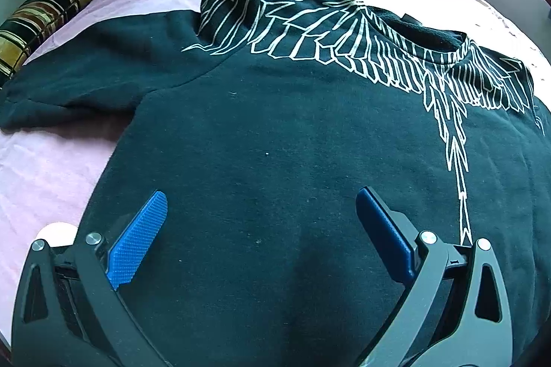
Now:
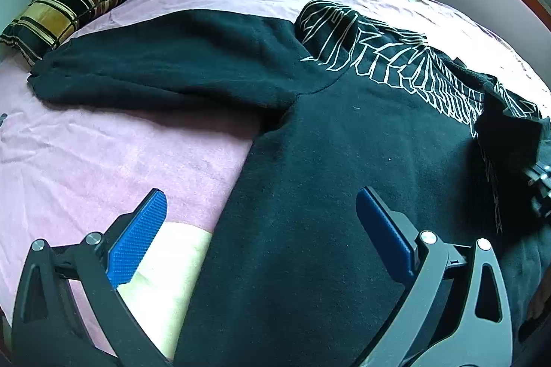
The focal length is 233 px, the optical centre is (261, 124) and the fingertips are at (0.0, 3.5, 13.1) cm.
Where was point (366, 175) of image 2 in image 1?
[226, 177]
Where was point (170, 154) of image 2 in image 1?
[65, 163]
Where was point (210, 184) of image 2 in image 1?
[87, 187]
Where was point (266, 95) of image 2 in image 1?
[126, 97]
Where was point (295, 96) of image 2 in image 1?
[146, 94]
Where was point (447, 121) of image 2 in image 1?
[384, 92]
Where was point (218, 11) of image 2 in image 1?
[121, 18]
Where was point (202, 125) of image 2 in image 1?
[89, 133]
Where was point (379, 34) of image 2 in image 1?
[292, 1]
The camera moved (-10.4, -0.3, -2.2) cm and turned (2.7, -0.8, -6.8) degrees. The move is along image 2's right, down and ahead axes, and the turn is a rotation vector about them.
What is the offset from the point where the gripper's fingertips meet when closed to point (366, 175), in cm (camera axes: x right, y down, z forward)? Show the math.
In image 1: (226, 177)
Lens distortion: too large to triangulate
Depth: about 16.0 cm
Right of the camera: about 7.9 cm
Down from the camera: about 3.9 cm
Offset = (right, down, depth) - fingertips = (7.9, 3.9, 16.0) - (0.0, 3.5, 13.1) = (7.9, 0.4, 2.9) cm
Would closing now pinch that exact spot? no
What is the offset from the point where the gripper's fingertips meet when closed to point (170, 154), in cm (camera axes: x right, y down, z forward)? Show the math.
In image 1: (65, 163)
Lens distortion: too large to triangulate
Depth: about 17.2 cm
Right of the camera: about -7.2 cm
Down from the camera: about 2.3 cm
Offset = (right, down, depth) - fingertips = (-7.2, 2.3, 17.2) - (0.0, 3.5, 13.1) = (-7.2, -1.2, 4.1) cm
Would closing now pinch that exact spot? no
